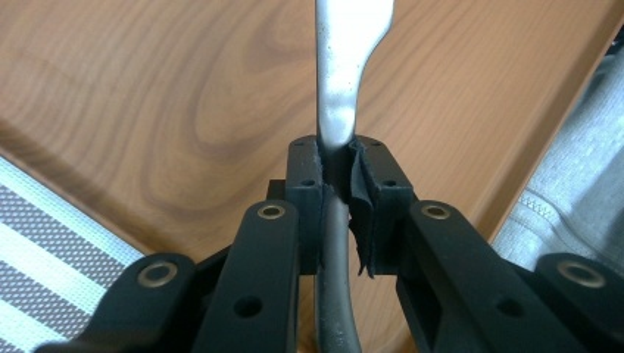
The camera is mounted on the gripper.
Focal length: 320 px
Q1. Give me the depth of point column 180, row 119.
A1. About 13.9 cm.

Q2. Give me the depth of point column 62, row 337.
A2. About 12.8 cm.

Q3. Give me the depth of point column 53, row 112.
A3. About 12.6 cm.

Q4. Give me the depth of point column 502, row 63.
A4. About 18.5 cm.

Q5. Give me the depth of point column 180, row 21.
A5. About 14.1 cm.

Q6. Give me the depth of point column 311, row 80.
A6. About 15.6 cm.

